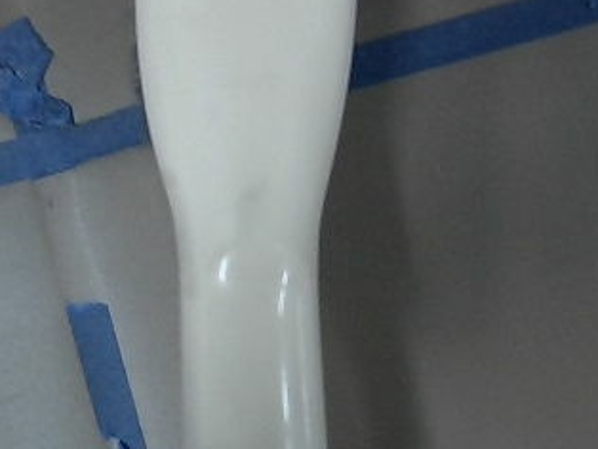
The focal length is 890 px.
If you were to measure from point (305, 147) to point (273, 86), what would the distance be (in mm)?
12

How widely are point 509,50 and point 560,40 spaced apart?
12 millimetres

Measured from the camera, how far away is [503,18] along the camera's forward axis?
220mm

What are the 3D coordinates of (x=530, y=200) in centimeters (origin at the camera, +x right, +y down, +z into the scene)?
(5.6, -0.6, 22.6)

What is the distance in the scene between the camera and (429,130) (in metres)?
0.222

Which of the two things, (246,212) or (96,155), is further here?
(96,155)

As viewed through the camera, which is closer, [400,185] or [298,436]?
[298,436]

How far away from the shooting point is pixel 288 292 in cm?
14.9

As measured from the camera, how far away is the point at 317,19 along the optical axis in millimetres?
150

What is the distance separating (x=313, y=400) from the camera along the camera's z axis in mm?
150

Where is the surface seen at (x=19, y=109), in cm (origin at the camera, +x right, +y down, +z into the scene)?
(-6.9, -2.9, 21.3)

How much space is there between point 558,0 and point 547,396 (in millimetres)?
97

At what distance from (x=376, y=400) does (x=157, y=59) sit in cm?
11.3

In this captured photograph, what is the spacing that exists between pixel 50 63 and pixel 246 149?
0.284 ft

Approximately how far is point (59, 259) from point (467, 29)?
11.5 cm

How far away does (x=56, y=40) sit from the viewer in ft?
0.698

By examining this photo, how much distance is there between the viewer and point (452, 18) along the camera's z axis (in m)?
0.219

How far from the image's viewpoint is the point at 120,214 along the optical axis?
21.8 centimetres

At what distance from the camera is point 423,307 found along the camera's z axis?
0.743 feet

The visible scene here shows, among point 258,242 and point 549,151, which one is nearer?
point 258,242

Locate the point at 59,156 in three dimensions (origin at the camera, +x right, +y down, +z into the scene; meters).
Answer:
(-0.059, -0.017, 0.215)
